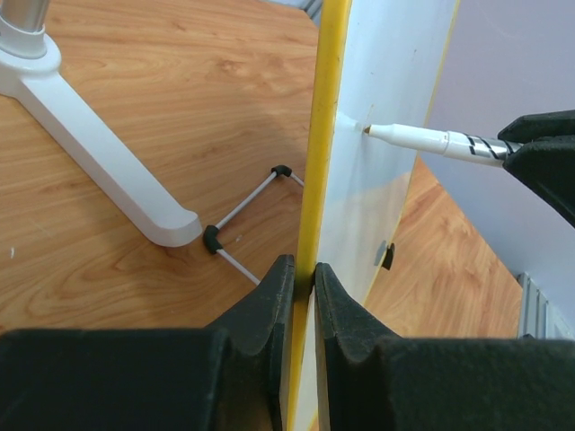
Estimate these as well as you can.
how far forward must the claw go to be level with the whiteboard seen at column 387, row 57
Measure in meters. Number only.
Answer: 0.069
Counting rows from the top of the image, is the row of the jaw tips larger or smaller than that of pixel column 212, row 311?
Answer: smaller
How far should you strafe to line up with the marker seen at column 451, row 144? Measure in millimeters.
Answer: right by 54
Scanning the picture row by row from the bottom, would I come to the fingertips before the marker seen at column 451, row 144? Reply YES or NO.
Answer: YES
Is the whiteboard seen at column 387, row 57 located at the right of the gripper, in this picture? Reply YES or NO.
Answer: YES
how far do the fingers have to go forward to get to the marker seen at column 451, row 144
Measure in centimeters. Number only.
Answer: 3.2
